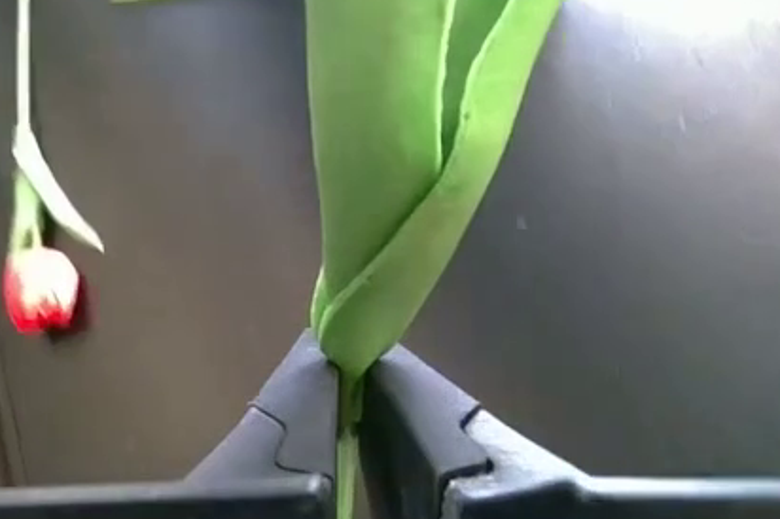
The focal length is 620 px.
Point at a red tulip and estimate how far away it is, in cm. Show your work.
Location: (38, 269)
Edge pixels: (4, 289), (78, 289)
Size in pixels = 78 - 4 = 74 px
True size ~ 3.8 cm
Depth = focal length * true size / size in pixels = 620 * 3.8 / 74 = 31.8 cm
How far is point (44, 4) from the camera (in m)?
0.464
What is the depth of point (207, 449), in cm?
30.3
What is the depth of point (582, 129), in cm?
35.9
